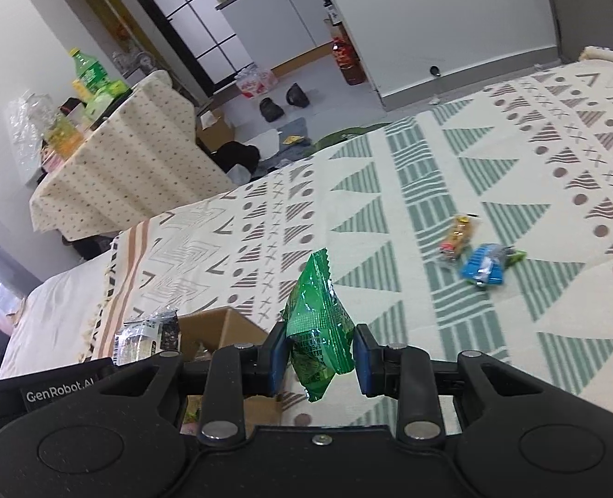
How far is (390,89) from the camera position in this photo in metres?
1.440

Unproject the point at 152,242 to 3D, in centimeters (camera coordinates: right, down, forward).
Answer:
(-33.4, -1.3, 69.5)

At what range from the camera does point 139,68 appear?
8.092 ft

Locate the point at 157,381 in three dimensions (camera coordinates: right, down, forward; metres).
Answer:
(-0.037, 0.033, 0.075)

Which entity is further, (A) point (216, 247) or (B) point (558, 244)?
(A) point (216, 247)

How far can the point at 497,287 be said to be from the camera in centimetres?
28.3

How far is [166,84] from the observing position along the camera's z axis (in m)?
0.868

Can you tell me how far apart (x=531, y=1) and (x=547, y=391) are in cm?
168.9

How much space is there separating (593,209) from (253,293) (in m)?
0.425

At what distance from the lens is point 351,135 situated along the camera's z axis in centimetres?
146.3

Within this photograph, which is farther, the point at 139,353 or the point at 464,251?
the point at 464,251

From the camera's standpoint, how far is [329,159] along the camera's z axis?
21.95 inches

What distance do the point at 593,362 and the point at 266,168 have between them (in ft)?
5.056

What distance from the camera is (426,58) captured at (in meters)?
1.291

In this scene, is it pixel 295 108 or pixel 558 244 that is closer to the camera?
pixel 558 244

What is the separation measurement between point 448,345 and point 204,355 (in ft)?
0.801

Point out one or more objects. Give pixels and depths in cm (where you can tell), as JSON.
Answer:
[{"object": "green packet", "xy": [319, 341], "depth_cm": 12.3}, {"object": "patterned cloth", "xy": [543, 174], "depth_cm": 32.4}, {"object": "box", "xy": [215, 327]}]

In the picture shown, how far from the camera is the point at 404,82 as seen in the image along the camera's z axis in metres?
1.399
